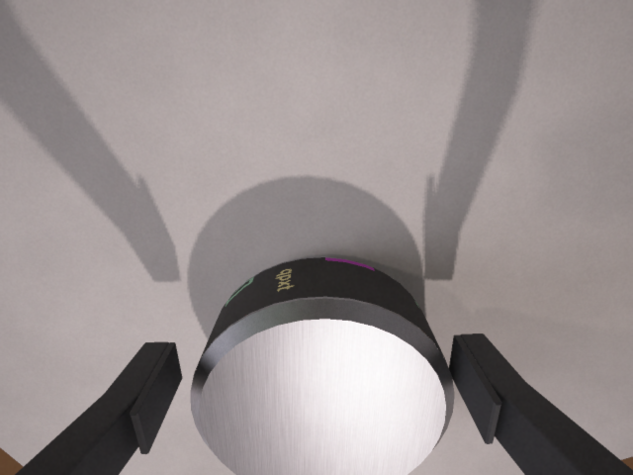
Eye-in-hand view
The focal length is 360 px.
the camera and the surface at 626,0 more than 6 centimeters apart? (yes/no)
yes
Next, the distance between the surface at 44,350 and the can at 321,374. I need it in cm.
11.9 centimeters
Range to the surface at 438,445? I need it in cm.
16.7 centimeters
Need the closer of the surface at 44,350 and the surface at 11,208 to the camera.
the surface at 11,208
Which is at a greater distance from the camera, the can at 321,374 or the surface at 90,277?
the surface at 90,277
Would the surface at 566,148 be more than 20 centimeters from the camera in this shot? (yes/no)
no
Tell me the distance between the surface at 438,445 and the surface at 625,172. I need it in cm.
13.6 centimeters
